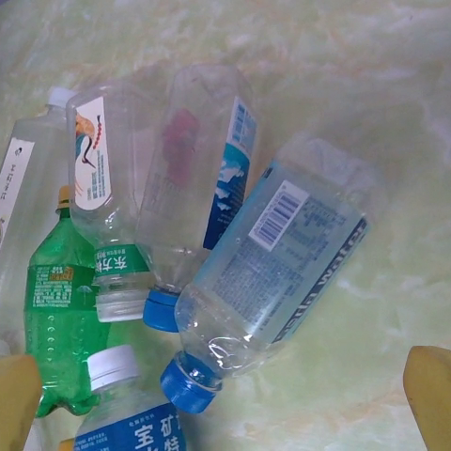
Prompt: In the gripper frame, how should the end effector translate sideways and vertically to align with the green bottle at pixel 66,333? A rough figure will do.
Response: Move 100 mm to the left and 94 mm down.

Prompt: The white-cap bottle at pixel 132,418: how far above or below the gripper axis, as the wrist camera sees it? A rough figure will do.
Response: 110 mm down relative to the gripper axis.

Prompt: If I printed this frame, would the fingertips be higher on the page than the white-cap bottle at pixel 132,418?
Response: Yes.

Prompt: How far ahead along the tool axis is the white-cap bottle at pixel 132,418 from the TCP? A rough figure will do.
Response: That'd be 70 mm.

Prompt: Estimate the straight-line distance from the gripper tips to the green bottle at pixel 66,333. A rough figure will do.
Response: About 183 mm.

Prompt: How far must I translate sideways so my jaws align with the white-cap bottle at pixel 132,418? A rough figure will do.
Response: 47 mm to the left or so.

